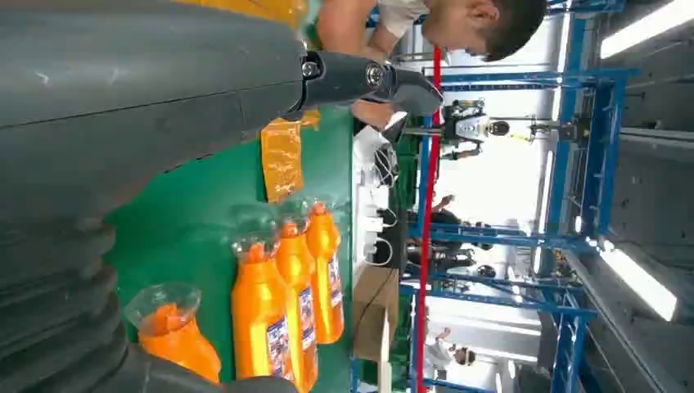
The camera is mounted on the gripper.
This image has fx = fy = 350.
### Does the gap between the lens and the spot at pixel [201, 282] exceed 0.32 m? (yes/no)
Yes.

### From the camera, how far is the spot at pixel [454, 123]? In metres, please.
3.69 m.

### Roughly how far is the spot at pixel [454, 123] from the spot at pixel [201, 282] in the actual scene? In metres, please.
3.63 m.

